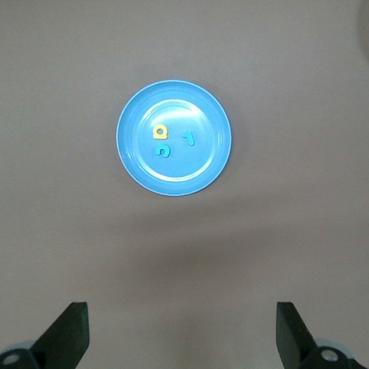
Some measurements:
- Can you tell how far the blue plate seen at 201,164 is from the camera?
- That's 57.2 cm.
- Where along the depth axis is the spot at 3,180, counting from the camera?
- Maybe 59.6 cm.
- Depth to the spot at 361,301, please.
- Estimated at 61.5 cm.
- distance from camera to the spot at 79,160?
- It's roughly 58.6 cm from the lens.
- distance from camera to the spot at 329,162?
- About 57.2 cm.
